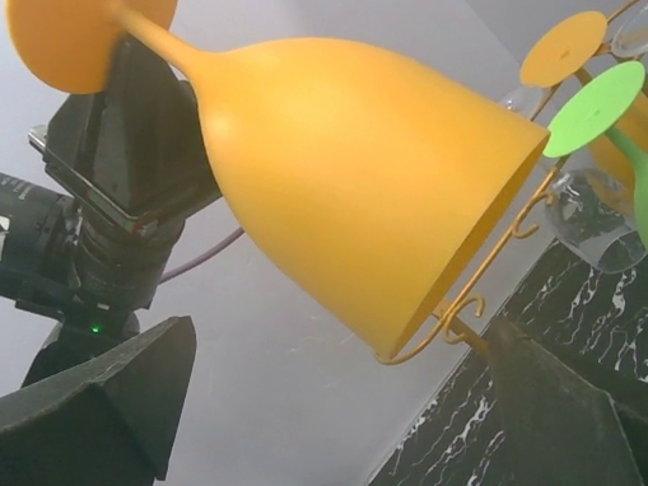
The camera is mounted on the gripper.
### If I'm looking through this camera, how far away is the spot at pixel (623,397), in centimetres?
Relative to the camera, the spot at pixel (623,397) sits at a depth of 8.3 cm.

### What's the range from the camera to the spot at pixel (253,195), in centimetres?
The depth of the spot at pixel (253,195) is 15.5 cm.

### what depth is the spot at pixel (204,476) at
(Unit: centimetres)
The z-distance from the camera to the spot at pixel (204,476) is 82.8 cm.

### distance from camera to the spot at pixel (295,83), in centimetres?
In this image, the depth of the spot at pixel (295,83) is roughly 15.1 cm.

